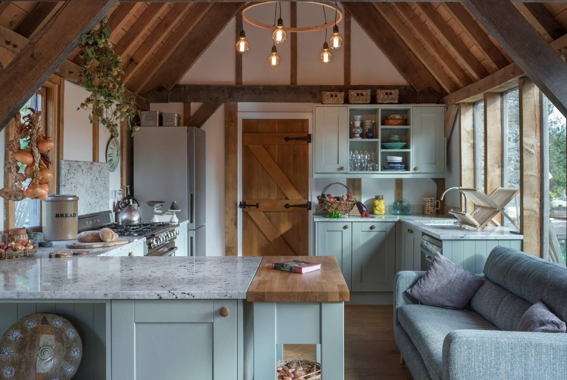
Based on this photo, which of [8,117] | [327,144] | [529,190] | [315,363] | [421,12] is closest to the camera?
[8,117]

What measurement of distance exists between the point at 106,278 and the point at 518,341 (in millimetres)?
1924

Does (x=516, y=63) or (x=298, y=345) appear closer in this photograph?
(x=516, y=63)

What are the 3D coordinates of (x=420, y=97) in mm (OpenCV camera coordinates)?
(1725, -1172, 6283)

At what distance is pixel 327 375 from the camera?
2086mm

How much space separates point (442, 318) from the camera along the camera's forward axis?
3.26m

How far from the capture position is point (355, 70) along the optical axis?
21.0ft

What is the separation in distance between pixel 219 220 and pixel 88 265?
374cm

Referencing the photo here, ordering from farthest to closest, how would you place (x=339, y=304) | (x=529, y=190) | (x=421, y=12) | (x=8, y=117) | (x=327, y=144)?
(x=327, y=144) → (x=421, y=12) → (x=529, y=190) → (x=8, y=117) → (x=339, y=304)

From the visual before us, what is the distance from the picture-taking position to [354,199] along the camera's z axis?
609 cm

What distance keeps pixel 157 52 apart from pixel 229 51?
3.16ft

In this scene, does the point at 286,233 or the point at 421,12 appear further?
the point at 286,233

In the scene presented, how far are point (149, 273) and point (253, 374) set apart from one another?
74 centimetres

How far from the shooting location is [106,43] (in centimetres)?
277

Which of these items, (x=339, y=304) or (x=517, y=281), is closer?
(x=339, y=304)

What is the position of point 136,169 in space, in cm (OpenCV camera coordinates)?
(-171, -23, 582)

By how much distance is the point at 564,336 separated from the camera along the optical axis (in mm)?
2280

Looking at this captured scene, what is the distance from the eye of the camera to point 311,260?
2830mm

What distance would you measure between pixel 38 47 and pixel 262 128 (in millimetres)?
3944

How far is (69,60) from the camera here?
445cm

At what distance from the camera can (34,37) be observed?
258 cm

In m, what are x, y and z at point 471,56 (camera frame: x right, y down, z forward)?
(1.84, -1.31, 4.87)

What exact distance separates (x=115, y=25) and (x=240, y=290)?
11.7ft
